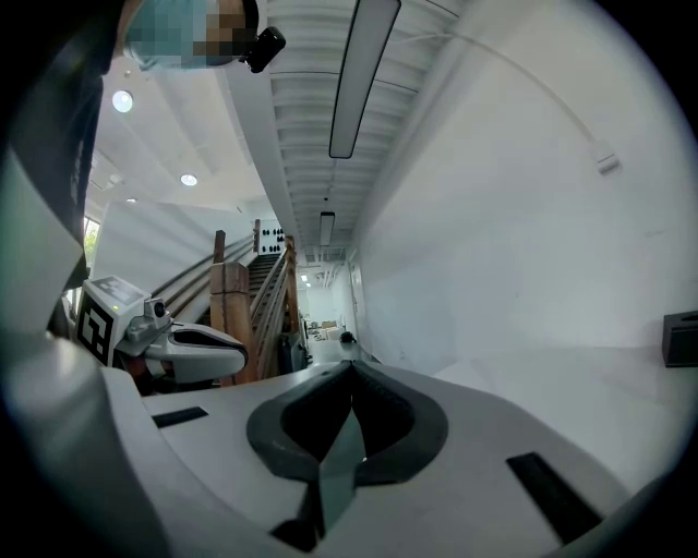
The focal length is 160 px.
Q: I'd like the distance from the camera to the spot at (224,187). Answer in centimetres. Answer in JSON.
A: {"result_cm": 329.6}
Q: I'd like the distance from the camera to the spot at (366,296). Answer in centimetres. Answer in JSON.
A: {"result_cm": 293.3}
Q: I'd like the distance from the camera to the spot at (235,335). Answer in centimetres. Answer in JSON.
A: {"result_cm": 68.9}
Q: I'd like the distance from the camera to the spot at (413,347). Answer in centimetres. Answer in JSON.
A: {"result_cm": 147.5}
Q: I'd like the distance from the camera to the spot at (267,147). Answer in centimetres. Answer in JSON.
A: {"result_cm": 115.2}
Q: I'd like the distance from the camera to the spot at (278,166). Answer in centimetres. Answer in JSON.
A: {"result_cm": 140.4}
